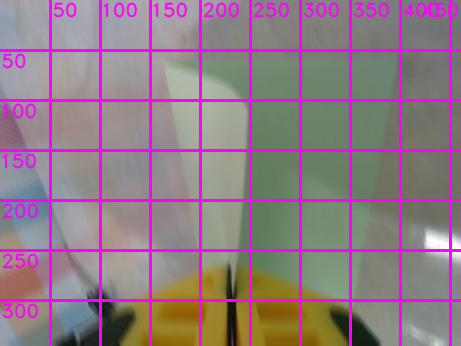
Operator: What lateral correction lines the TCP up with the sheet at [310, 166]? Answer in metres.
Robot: right by 0.030
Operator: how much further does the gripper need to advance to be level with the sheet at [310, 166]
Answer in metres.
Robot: 0.030
